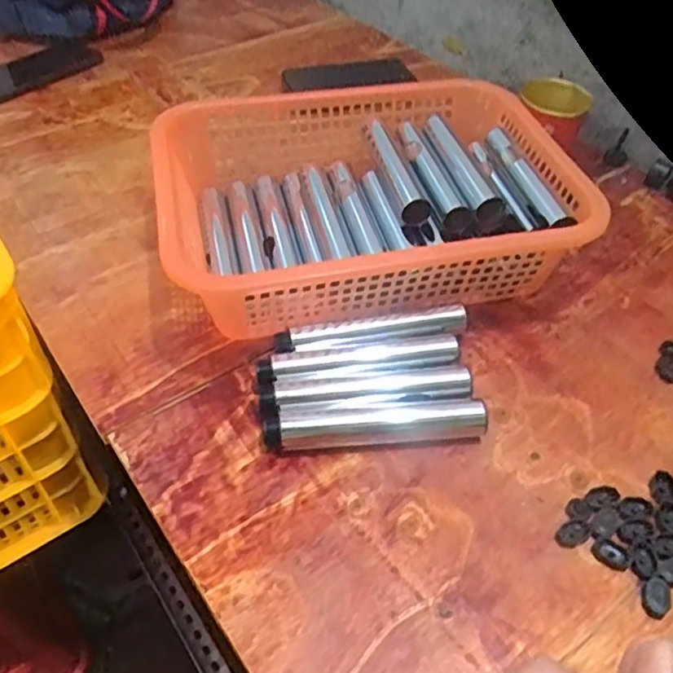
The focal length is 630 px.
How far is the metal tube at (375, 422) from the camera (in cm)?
44.3
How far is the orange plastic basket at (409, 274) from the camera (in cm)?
55.1
